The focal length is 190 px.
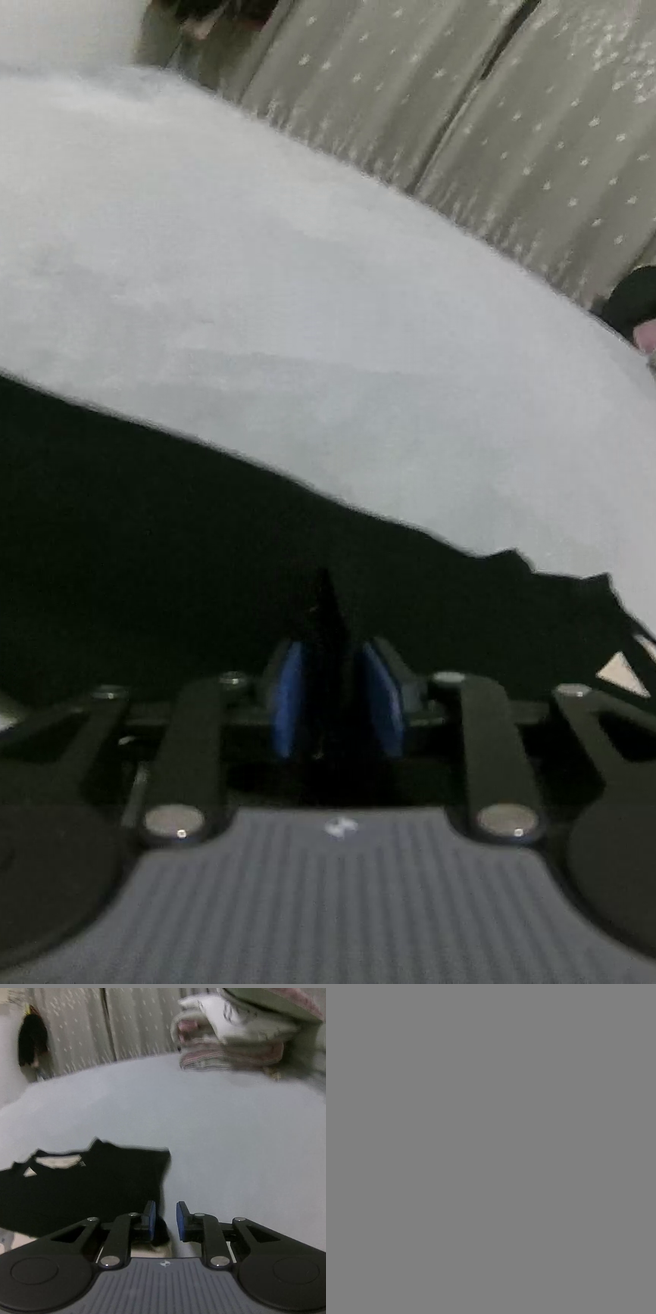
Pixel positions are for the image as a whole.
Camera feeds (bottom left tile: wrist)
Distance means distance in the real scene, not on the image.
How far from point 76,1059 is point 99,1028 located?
0.515 m

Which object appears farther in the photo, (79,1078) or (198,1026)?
(79,1078)

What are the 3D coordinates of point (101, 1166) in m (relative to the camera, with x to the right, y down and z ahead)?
(-0.093, 0.023, 0.269)

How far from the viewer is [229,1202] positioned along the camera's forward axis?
195 mm

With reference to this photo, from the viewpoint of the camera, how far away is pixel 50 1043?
6.294 feet

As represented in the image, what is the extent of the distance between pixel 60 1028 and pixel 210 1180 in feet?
8.927

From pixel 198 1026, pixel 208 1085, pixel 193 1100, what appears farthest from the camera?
pixel 198 1026

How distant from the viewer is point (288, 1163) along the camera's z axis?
0.737ft

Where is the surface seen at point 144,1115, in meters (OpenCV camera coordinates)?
(-0.041, -0.079, 0.404)

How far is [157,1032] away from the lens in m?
1.926

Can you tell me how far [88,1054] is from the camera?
205.8cm

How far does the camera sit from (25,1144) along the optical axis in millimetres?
396

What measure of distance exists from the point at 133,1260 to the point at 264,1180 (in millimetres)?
209

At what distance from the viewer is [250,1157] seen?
0.817 ft

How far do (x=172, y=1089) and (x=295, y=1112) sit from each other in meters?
0.342

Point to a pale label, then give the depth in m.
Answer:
(58, 1162), 0.299 m

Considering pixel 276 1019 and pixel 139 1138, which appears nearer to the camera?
pixel 139 1138

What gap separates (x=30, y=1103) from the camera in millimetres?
778
